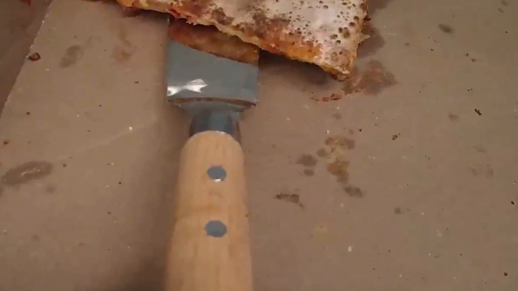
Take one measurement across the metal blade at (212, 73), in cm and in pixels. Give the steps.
True size ≈ 4.6 cm
Edges: (166, 71), (258, 76)
Apparent size = √((258 - 166)² + (76 - 71)²) = 92 px
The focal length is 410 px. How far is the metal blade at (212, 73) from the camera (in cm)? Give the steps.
Distance = focal length · true size / apparent size = 410 · 4.6 / 92 = 20.5 cm
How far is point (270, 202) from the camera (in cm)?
19.3
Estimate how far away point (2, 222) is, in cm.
17.7
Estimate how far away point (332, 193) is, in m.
0.198
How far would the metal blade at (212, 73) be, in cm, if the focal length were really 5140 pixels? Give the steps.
Distance = focal length · true size / apparent size = 5140 · 4.6 / 92 = 257.0 cm
